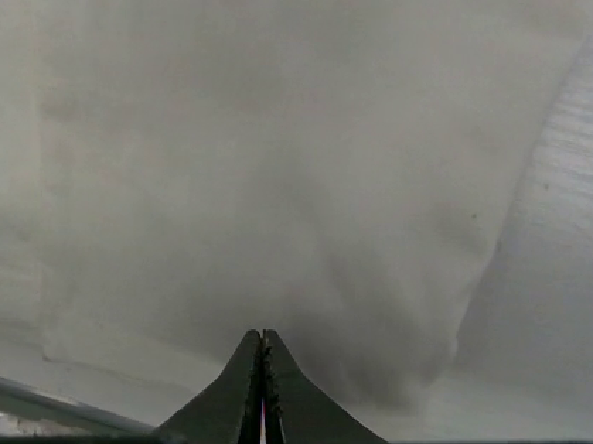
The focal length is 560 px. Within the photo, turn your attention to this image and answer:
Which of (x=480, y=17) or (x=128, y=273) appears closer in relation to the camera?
(x=480, y=17)

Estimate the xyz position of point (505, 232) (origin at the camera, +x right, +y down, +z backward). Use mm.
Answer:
(52, 3, -141)

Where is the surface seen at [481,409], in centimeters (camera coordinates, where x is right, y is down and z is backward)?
(5.5, 5.6, -16.5)

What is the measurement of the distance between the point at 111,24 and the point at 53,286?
0.274 ft

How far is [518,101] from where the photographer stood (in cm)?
12.7

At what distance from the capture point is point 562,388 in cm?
15.6

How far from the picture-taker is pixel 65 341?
17.9 centimetres

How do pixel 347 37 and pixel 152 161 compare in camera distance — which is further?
pixel 152 161

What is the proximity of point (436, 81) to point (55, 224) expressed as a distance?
0.113m

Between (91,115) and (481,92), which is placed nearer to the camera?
(481,92)

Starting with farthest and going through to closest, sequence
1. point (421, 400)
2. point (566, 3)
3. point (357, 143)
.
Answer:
point (421, 400), point (357, 143), point (566, 3)

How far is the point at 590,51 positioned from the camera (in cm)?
12.0

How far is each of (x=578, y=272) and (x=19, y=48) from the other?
154mm

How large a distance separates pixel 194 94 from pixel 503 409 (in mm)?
125

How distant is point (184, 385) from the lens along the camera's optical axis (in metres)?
0.177

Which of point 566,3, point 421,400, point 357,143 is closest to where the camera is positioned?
point 566,3

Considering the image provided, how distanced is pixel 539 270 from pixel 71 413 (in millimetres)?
173

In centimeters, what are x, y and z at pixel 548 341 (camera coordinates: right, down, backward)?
(6.8, 3.2, -15.1)

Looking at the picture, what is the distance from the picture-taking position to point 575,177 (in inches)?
5.19

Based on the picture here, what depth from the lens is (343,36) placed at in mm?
128

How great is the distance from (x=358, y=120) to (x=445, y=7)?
0.030 m

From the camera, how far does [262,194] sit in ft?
0.482

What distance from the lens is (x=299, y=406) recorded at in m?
0.094
